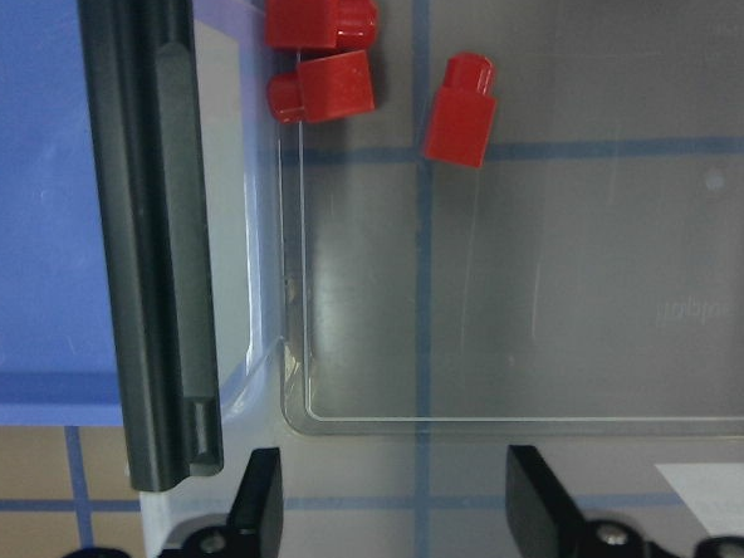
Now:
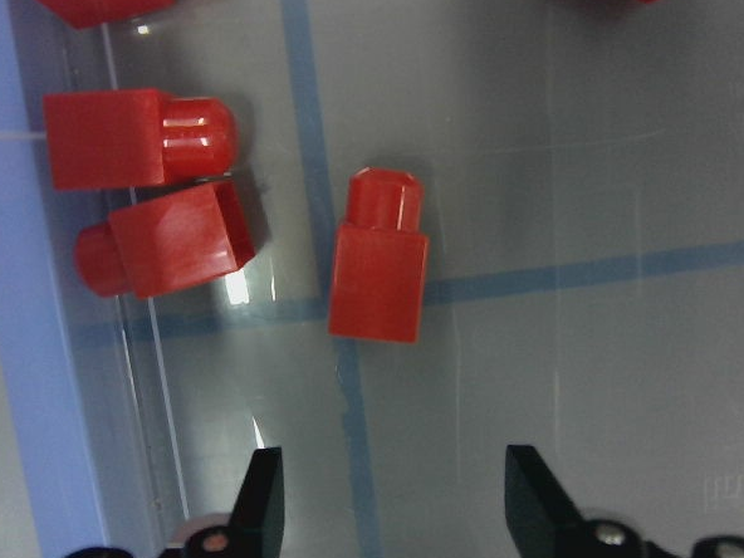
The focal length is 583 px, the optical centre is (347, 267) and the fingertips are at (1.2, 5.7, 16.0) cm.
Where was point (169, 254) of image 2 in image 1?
[333, 93]
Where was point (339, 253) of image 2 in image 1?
[439, 103]
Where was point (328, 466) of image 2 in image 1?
[402, 267]
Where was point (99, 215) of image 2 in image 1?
[279, 70]
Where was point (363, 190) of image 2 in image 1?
[457, 65]
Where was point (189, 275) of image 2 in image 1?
[342, 109]
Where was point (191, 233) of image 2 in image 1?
[349, 80]
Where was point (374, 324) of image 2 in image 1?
[455, 151]
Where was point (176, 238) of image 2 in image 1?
[340, 83]
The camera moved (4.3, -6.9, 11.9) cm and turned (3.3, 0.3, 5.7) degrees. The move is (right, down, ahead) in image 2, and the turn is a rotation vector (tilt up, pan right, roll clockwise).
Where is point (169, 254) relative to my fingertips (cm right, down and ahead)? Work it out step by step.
In image 1: (333, 93)
Lens distortion: small
Corrected for the turn = (333, 93) rotated by (-3.3, -0.3, -5.7) degrees = (315, 131)
Parallax in x = 315 − 169 = 146 px
Pixels from centre = 315 − 347 = -32 px
Depth = (focal length × move right − pixels from centre × move ahead) / parallax = (583 × 4.3 − (-32) × 11.9) / 146 = (2506.9 − (-380.8)) / 146 = 2887.7 / 146 = 19.8 cm
Right of the camera = (x − centre x) × depth / focal length = (169 − 347) × 19.8 / 583 = -6.0 cm
Down from the camera = (y − centre y) × depth / focal length = (254 − 267) × 19.8 / 583 = -0.4 cm
Offset = (right, down, depth) − fingertips = (-6.0, -0.4, 19.8) − (1.2, 5.7, 16.0) = (-7.2, -6.1, 3.8) cm
Between the fingers? no
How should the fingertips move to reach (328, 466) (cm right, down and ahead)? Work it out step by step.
In image 1: (402, 267)
Lens distortion: small
Corrected for the turn = (402, 267) rotated by (-3.3, -0.3, -5.7) degrees = (400, 295)
Parallax in y = 295 − 466 = -171 px
Pixels from centre = 295 − 267 = 28 px
Depth = (focal length × move down − pixels from centre × move ahead) / parallax = (583 × (-6.9) − 28 × 11.9) / (-171) = (-4022.7 − 333.2) / (-171) = -4355.9 / (-171) = 25.5 cm
Right of the camera = (x − centre x) × depth / focal length = (328 − 347) × 25.5 / 583 = -0.8 cm
Down from the camera = (y − centre y) × depth / focal length = (466 − 267) × 25.5 / 583 = 8.7 cm
Offset = (right, down, depth) − fingertips = (-0.8, 8.7, 25.5) − (1.2, 5.7, 16.0) = (-2.0, 3.0, 9.5) cm
Between the fingers? no
